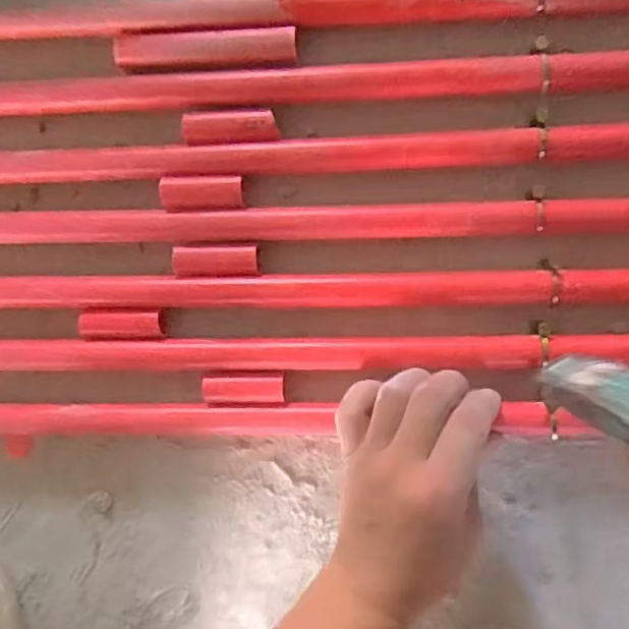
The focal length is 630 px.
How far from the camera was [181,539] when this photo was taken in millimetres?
430

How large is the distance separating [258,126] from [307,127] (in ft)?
0.12

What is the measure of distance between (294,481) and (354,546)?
0.07 m

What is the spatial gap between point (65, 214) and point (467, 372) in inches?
10.94

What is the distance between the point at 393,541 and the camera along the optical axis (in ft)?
1.11

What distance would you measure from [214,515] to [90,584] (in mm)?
103

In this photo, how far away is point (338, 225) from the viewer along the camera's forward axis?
394 millimetres

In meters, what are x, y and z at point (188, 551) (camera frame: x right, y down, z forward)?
(-0.086, 0.163, 0.430)

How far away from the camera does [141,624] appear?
1.424 feet

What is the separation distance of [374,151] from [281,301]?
0.11 metres

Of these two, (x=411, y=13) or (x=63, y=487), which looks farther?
(x=63, y=487)

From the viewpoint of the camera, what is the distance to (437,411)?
13.79 inches

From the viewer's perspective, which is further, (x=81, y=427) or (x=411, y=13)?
(x=81, y=427)

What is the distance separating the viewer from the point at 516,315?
40.0 centimetres

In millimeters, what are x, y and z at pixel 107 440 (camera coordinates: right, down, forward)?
(-141, 85, 425)

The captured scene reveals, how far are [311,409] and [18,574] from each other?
0.24 metres

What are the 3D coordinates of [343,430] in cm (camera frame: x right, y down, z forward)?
(1.8, 7.0, 37.9)

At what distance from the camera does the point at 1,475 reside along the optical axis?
1.443ft

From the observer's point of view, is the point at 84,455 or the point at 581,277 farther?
the point at 84,455

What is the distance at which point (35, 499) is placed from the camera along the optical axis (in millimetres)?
437

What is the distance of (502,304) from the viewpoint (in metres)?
0.39
